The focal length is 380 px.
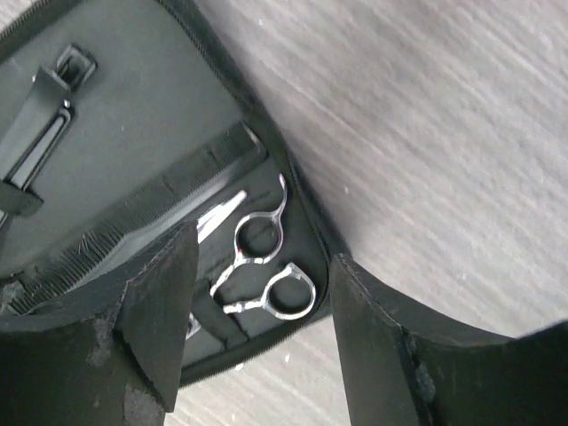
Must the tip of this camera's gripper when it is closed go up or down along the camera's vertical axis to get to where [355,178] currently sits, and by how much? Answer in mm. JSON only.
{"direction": "up", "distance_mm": 34}

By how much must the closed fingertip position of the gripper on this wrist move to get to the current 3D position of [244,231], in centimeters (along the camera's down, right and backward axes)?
(-0.8, -1.1, -5.3)

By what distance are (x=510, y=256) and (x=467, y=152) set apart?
0.188 feet

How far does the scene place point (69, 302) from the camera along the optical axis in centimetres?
8.9

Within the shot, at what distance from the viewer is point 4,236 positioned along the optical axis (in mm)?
217

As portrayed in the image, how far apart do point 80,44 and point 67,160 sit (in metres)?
0.060

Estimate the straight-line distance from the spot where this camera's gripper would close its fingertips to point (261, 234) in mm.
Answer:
53

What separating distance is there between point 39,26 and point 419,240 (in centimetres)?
21.8

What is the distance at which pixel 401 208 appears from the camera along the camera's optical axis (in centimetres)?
19.1

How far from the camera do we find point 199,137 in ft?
0.629

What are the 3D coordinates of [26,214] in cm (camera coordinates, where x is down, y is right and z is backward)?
(0.1, -14.7, -21.1)

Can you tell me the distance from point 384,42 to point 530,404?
0.164m

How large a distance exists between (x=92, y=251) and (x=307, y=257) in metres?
0.121

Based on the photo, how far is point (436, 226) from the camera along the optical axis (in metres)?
0.192

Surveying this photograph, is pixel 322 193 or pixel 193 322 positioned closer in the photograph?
pixel 322 193

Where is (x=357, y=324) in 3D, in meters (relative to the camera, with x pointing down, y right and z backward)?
(0.029, 0.019, -0.102)

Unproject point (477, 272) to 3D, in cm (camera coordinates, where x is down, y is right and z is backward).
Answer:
(3.0, 9.7, -19.6)

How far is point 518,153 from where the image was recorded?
18.0cm

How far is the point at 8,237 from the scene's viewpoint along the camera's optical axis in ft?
0.714

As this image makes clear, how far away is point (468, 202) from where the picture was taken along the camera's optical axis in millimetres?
188

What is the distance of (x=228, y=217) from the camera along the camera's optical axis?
20.1cm

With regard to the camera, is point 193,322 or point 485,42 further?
point 193,322

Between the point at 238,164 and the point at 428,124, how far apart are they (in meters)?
0.092

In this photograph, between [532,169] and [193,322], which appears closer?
[532,169]

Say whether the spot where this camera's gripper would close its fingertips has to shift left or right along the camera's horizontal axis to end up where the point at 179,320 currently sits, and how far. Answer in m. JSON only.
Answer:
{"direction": "left", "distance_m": 0.024}
